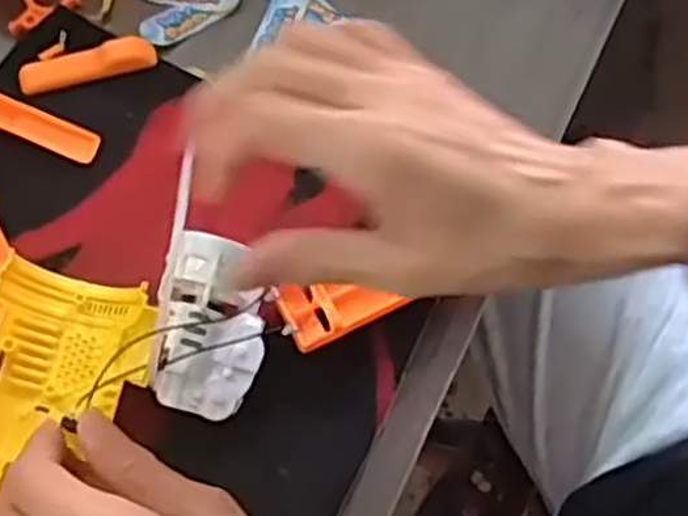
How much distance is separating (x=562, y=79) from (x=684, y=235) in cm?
16.9

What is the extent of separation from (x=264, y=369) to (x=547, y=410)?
21.5 centimetres

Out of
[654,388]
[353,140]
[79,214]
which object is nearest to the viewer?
[353,140]

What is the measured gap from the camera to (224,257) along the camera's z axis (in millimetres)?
353

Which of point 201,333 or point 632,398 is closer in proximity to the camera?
point 201,333

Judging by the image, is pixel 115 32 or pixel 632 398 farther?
pixel 632 398

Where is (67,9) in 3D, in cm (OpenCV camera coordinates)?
(-12.9, -11.5, 41.7)

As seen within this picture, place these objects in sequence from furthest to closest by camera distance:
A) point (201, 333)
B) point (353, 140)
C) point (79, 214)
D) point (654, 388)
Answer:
point (654, 388) > point (79, 214) > point (201, 333) > point (353, 140)

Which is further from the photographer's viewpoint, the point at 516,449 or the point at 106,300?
the point at 516,449

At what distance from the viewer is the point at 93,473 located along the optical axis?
310 millimetres

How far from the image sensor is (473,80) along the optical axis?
465mm

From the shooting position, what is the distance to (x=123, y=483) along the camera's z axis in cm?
30.7

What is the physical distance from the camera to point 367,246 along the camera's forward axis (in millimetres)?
293

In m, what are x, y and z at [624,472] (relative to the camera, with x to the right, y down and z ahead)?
(0.141, 0.107, 0.457)

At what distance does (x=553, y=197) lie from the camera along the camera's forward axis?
0.294 metres

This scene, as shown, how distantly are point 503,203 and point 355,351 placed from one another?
0.365 ft

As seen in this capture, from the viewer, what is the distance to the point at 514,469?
56.8cm

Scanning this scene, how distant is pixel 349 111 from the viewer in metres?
0.287

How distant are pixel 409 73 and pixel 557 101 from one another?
171mm

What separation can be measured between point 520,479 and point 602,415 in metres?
0.074

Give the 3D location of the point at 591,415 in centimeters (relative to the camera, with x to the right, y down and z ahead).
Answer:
(14.2, 9.0, 52.2)

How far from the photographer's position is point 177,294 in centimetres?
36.4

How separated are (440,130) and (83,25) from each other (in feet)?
0.690
